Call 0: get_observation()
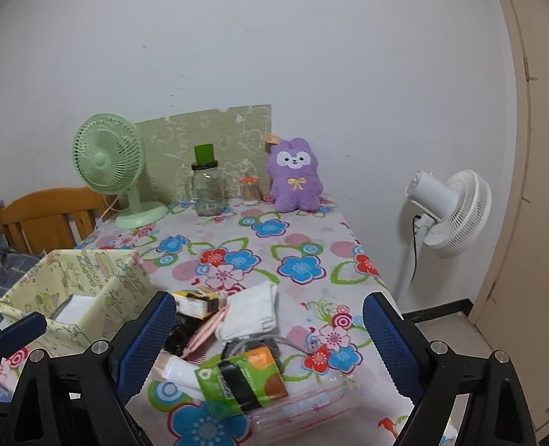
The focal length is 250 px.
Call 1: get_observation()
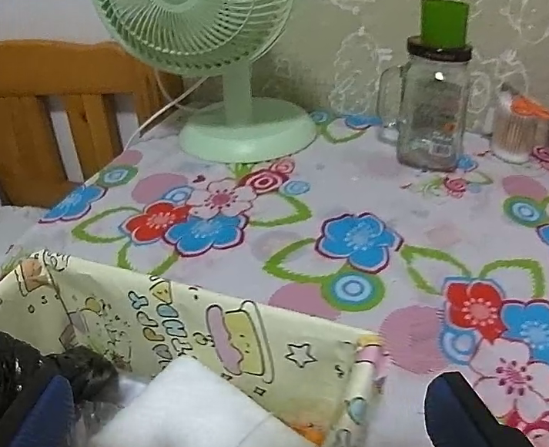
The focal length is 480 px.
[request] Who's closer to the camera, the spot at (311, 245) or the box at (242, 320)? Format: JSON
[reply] {"result": "box at (242, 320)"}
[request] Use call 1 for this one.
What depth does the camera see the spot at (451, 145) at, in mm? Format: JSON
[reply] {"result_mm": 485}
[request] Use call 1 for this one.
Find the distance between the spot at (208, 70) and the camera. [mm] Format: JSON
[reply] {"result_mm": 479}
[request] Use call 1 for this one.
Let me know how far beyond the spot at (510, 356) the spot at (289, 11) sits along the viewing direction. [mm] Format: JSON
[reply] {"result_mm": 127}
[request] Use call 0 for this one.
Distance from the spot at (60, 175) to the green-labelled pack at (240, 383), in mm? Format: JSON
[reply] {"result_mm": 1024}
